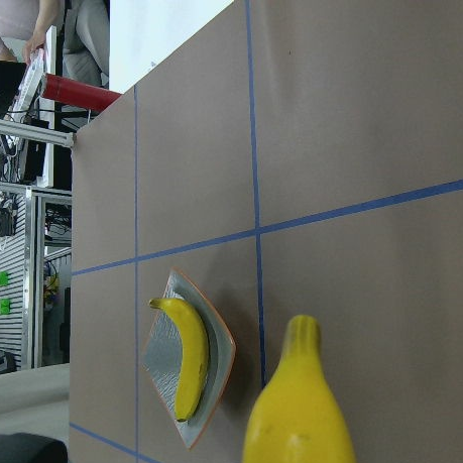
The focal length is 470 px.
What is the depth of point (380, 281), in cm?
53.5
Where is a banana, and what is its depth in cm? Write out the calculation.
Location: (179, 310)
Edge pixels: (173, 298), (197, 404)
Span in the image = sqrt((197 - 173)**2 + (404 - 298)**2) = 109 px
Actual span ~ 16.3 cm
Depth = focal length * actual span / span in the image = 470 * 16.3 / 109 = 70.3 cm
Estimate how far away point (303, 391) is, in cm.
13.9
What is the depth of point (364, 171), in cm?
56.2
